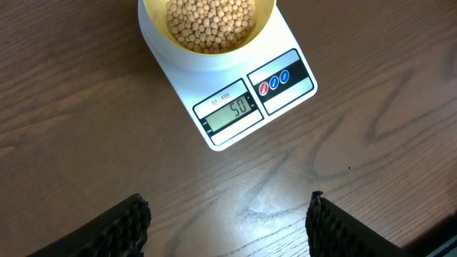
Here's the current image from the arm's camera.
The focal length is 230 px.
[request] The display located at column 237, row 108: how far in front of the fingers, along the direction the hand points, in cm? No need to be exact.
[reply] ~18 cm.
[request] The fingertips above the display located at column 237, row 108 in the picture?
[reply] No.
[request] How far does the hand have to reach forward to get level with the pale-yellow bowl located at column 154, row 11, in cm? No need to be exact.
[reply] ~16 cm.
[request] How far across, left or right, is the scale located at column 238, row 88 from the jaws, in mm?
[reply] 10 mm right.
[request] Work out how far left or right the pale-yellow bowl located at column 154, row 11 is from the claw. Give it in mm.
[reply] 68 mm left.
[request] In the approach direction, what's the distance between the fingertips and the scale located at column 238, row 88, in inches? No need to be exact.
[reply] ~7 in.
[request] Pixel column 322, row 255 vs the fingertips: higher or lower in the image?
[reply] Lower.
